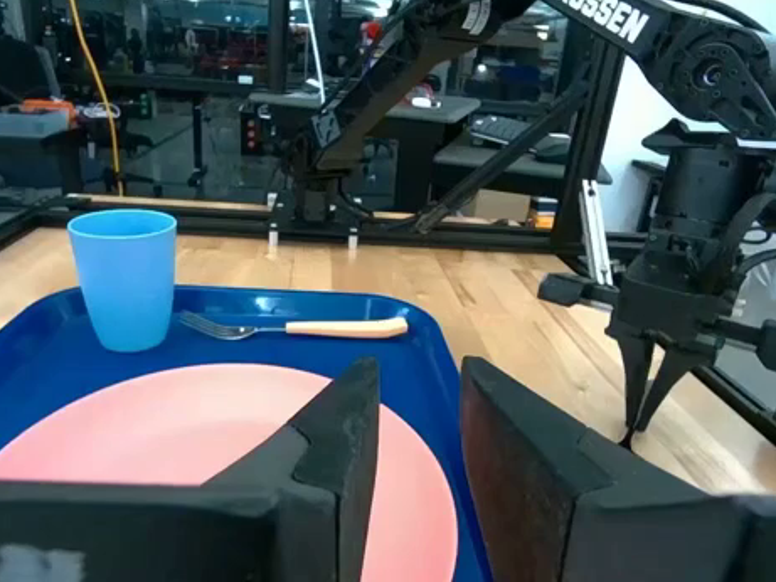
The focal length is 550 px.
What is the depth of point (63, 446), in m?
0.318
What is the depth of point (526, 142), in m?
0.787
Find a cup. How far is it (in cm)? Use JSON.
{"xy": [143, 244], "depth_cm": 41.1}
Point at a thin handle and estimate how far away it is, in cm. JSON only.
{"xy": [382, 328], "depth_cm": 50.3}
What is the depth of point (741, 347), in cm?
35.7
